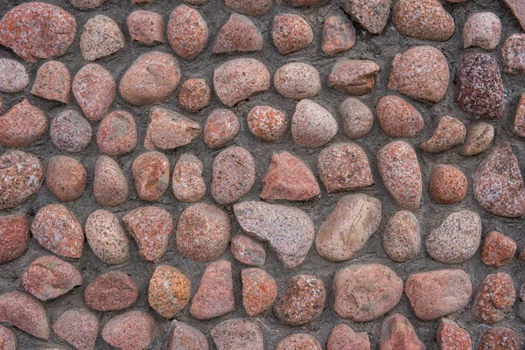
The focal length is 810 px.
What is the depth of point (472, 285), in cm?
136.4
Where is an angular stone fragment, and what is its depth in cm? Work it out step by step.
Location: (278, 229)
Endpoints: (236, 204), (309, 248)
Span in the image = √((309 − 236)² + (248 − 204)²) = 85 px
Actual span ≈ 14.0 cm
Distance from the camera = focal length × actual span ÷ span in the image = 810 × 14.0 ÷ 85 = 133.4 cm
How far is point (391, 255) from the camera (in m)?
1.353
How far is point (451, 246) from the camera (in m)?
1.350
